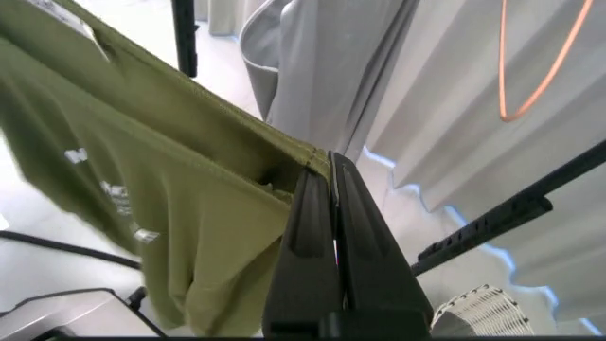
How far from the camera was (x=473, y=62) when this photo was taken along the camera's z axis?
93.5 cm

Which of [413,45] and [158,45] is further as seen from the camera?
[158,45]

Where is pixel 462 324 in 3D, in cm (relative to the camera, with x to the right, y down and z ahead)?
(42.2, 39.5, 78.5)

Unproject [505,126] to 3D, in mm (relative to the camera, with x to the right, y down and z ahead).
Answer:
(649, -143, 957)

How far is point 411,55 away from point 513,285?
39.55 inches

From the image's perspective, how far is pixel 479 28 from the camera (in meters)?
0.878

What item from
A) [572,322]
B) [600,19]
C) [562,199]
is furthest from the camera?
[572,322]

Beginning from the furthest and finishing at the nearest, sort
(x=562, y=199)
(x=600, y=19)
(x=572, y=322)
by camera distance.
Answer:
(x=572, y=322) > (x=562, y=199) > (x=600, y=19)

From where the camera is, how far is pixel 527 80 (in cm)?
86.5

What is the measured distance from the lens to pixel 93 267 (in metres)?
0.902

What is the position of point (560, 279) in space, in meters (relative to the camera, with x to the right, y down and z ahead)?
(0.978, 0.405, 1.133)

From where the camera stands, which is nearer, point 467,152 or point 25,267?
point 25,267

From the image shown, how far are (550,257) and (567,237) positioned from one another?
4.71 inches

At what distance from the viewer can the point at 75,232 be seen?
94.2 cm

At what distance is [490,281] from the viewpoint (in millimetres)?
1218

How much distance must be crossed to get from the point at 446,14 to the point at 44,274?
4.585 ft

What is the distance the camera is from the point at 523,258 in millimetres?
1196

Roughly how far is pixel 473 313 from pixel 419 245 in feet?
1.566

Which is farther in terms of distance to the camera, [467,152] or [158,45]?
[158,45]

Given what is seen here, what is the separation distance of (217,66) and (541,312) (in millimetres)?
1758

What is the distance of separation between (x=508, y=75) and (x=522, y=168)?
0.317 meters

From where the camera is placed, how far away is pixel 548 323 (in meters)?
1.187

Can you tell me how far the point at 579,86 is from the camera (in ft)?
2.609
